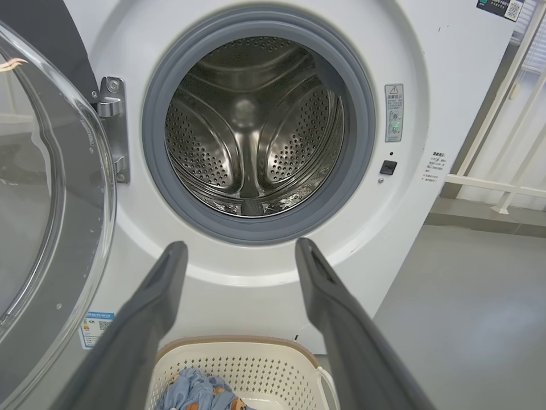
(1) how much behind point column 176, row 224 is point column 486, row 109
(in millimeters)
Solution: 766 mm
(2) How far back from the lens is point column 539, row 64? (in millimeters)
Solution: 1095 mm
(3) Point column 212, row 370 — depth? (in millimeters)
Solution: 497 mm
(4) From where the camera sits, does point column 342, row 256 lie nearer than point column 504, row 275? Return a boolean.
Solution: true
